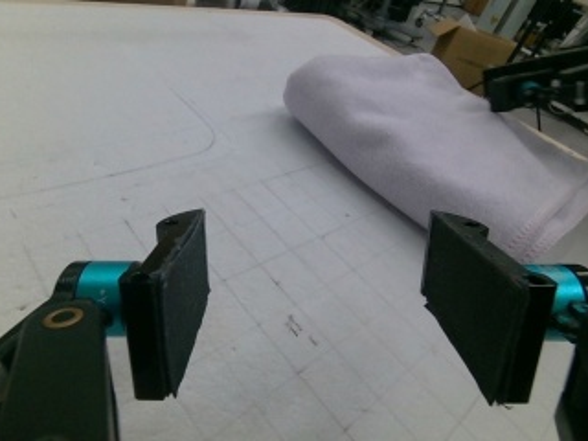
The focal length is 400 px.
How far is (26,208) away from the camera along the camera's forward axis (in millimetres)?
161

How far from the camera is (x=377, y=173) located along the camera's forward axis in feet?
0.78

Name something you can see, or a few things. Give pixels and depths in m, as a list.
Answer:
- towel [440,138]: 0.250 m

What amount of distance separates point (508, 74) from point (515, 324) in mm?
283

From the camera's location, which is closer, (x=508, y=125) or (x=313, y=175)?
(x=313, y=175)

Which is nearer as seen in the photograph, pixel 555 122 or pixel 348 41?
pixel 348 41

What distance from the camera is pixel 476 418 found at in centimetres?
15.2

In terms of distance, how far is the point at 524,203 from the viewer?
0.21 metres

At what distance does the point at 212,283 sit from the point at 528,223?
0.16 m

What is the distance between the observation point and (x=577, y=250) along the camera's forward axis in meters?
0.27

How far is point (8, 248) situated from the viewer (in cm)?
14.4

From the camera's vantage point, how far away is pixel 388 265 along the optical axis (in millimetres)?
203

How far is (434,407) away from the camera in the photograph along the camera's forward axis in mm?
150

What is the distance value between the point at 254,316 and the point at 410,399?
0.07 metres

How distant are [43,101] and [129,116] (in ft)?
0.15

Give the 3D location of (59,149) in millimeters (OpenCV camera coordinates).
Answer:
(-118, -36, 194)

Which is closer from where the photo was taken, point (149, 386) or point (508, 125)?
point (149, 386)

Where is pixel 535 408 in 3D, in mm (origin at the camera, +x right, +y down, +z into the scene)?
(98, 76, 164)
